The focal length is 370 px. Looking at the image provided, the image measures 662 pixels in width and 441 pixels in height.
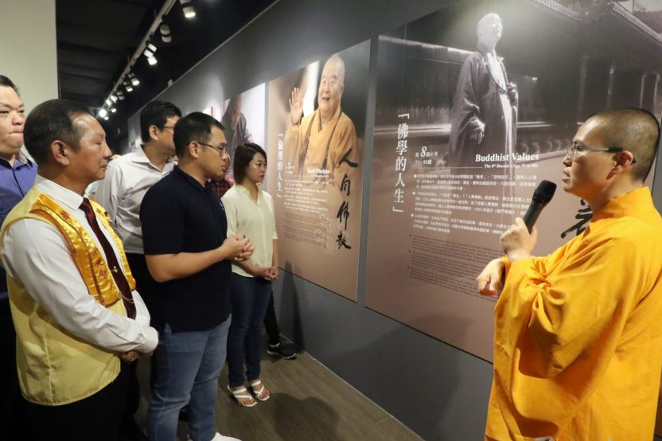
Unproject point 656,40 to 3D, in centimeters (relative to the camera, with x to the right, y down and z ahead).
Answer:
(108, -60, 127)

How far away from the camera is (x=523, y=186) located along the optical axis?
1611 mm

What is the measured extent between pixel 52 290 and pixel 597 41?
6.49 feet

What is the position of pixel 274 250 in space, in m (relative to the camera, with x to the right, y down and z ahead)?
(-0.40, 0.21, 2.56)

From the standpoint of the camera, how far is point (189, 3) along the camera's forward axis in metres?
3.95

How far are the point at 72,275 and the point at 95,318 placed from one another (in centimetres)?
13

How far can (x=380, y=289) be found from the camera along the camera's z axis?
238 centimetres

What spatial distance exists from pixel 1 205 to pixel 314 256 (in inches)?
79.0

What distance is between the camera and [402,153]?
7.19 feet

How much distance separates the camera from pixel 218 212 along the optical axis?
1.66 meters

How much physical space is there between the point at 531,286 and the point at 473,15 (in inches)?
55.2

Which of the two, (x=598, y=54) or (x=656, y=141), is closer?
(x=656, y=141)

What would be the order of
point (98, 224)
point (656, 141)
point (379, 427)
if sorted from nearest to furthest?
point (656, 141) < point (98, 224) < point (379, 427)

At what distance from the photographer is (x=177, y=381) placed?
60.1 inches

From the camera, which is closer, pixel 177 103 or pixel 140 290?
pixel 140 290

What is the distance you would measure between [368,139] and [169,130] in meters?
1.24

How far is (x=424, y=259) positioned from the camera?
206 centimetres

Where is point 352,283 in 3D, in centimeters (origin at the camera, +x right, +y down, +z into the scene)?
(15, 46, 264)

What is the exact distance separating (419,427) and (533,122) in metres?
1.76

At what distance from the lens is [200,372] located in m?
1.78

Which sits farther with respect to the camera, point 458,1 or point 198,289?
point 458,1

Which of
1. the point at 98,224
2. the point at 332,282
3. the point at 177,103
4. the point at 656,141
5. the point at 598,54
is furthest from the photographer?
the point at 177,103

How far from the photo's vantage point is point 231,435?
212 cm
